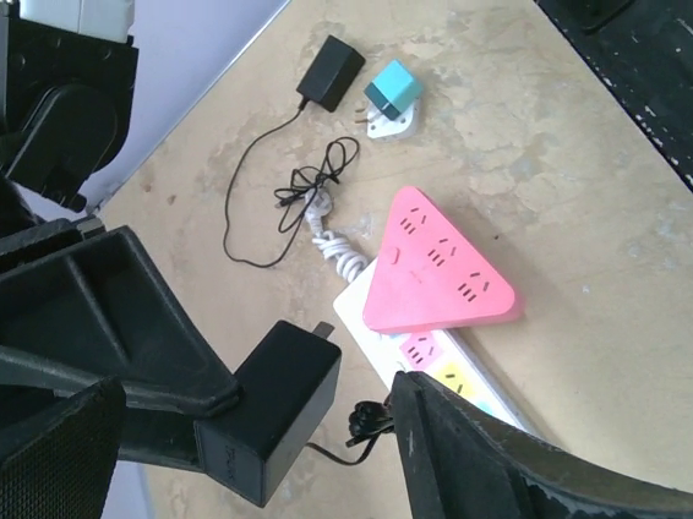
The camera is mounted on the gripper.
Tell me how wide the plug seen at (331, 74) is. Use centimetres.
5.0 cm.
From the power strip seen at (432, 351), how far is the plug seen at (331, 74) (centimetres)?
33.9 cm.
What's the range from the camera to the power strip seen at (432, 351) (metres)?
0.468 m.
